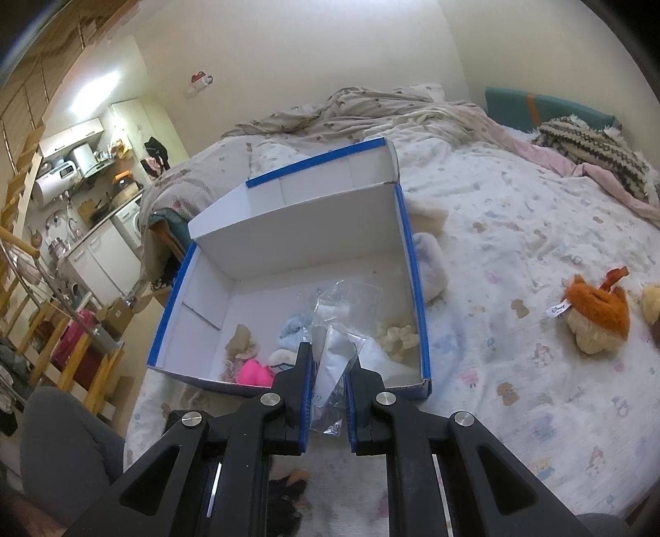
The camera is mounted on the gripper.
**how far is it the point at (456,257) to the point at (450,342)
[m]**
approx. 0.155m

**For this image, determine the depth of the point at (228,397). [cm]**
approx. 32.5cm

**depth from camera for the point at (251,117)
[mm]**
approx. 1394mm

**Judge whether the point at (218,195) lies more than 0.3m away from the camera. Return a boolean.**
true

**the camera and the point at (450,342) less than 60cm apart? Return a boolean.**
true

